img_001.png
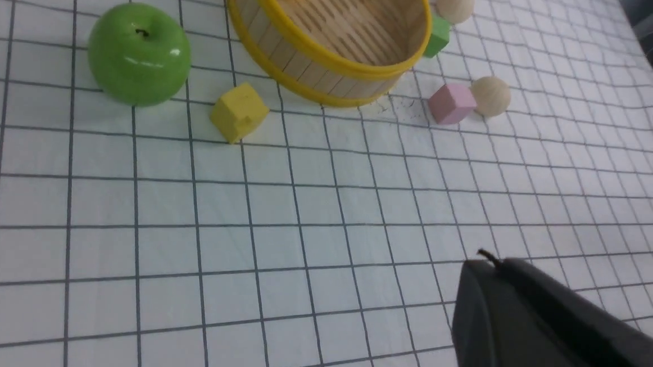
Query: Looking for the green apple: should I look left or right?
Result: Left
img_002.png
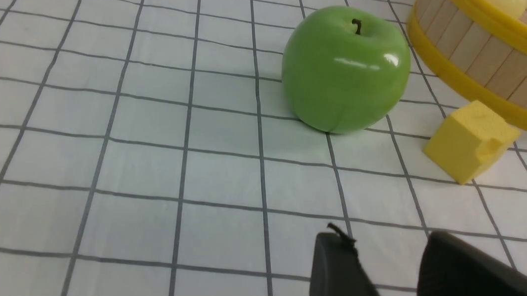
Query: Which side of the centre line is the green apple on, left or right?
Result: Right
